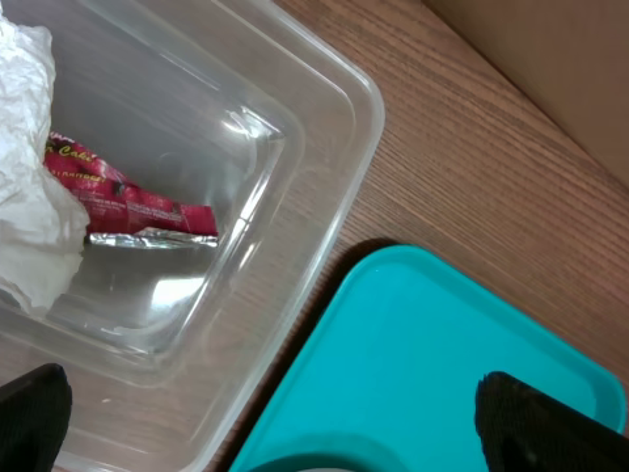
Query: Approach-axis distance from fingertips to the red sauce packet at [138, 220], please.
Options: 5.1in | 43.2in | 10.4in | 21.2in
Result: 5.1in
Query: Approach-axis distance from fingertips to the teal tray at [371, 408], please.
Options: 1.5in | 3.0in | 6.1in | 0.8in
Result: 6.1in
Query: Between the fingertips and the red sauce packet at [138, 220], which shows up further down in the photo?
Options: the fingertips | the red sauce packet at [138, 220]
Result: the fingertips
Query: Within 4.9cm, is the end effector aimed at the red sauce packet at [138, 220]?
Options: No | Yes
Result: No
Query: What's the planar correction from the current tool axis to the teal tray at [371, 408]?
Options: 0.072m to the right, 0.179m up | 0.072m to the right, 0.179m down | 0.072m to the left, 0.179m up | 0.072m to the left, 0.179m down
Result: 0.072m to the right, 0.179m down
